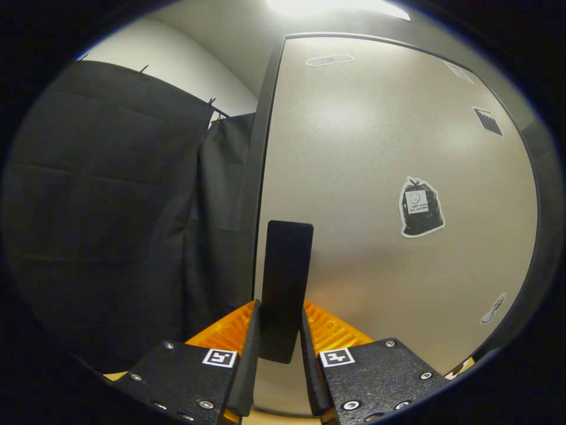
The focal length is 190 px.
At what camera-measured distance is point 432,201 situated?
4.63 inches

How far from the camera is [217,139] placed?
96.4cm

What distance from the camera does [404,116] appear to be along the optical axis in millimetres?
128

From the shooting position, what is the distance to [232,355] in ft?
0.19

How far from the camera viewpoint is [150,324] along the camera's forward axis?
521 mm

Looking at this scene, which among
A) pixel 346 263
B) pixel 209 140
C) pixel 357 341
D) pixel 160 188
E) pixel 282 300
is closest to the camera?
pixel 357 341

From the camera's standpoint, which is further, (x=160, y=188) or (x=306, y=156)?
(x=160, y=188)

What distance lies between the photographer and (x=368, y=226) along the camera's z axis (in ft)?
0.44

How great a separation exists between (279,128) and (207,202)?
72.5cm

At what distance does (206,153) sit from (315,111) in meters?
0.90

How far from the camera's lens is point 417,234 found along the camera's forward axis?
12.0cm

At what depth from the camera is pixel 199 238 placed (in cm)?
79.1

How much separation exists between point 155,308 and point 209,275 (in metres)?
0.32

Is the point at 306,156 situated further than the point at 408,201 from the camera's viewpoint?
Yes

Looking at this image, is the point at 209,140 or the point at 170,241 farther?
the point at 209,140

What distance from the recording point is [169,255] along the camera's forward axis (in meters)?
0.70

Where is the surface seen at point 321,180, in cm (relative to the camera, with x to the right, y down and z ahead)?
(3.2, -3.0, 15.1)

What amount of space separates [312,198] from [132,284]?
0.81 metres

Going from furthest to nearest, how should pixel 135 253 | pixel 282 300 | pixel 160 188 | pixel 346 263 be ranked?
pixel 160 188 > pixel 135 253 > pixel 346 263 > pixel 282 300

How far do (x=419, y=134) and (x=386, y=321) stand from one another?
19.0cm

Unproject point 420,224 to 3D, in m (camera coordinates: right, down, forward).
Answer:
(0.109, 0.010, 0.120)

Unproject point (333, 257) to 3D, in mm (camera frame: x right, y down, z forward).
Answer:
(41, 40, 142)
